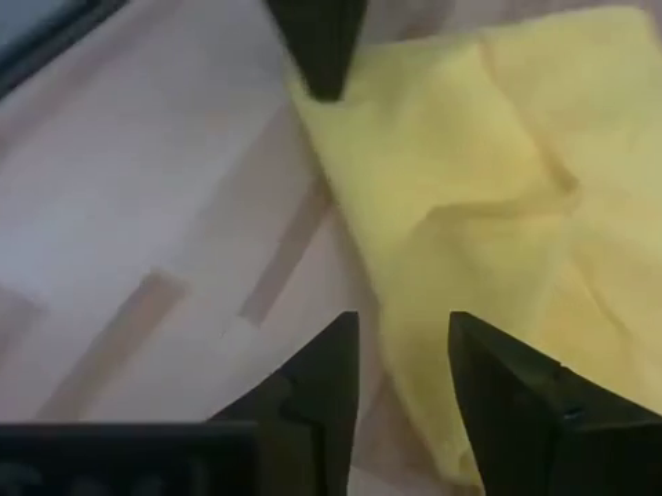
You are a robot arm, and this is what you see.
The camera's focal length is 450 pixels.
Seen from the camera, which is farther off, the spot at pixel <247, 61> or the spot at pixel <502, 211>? I think the spot at pixel <247, 61>.
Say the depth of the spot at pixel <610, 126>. 0.195 metres from the camera.
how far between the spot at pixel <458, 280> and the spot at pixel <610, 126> Roughly 0.112 metres.
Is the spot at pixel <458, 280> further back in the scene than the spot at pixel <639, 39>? no
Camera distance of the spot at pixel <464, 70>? Close to 0.195 metres.
